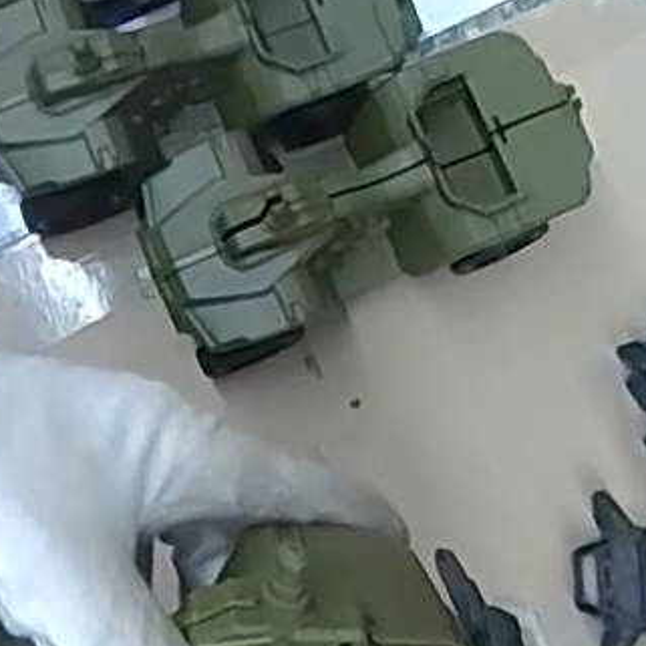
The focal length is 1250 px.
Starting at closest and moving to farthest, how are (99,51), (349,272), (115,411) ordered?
(115,411) → (99,51) → (349,272)

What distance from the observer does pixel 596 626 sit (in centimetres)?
51.6

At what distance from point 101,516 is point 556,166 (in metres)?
0.275

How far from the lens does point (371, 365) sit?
53.5 cm

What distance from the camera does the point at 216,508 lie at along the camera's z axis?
31.2 centimetres

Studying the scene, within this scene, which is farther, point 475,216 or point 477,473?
point 477,473

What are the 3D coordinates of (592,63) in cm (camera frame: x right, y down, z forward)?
(12.0, -11.6, 55.5)

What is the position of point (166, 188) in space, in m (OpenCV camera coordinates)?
(-0.061, -0.052, 0.481)

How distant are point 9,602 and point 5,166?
26.1 cm

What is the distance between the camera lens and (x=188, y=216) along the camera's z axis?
0.478 meters

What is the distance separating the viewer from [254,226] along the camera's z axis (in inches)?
18.37

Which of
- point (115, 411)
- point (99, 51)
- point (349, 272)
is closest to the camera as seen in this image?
point (115, 411)

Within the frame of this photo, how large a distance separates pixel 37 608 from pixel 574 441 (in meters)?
0.319

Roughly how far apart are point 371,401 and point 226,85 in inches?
5.76

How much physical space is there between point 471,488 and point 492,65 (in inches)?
6.98

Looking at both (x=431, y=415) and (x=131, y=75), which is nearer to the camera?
(x=131, y=75)

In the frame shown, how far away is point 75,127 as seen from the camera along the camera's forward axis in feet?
1.575

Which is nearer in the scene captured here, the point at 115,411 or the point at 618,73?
the point at 115,411

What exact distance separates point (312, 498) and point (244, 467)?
0.021 metres

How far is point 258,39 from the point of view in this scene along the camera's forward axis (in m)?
0.493

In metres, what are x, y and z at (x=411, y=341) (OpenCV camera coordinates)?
(0.038, 0.008, 0.538)

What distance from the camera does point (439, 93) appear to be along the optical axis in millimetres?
500

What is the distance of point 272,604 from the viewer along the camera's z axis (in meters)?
0.282
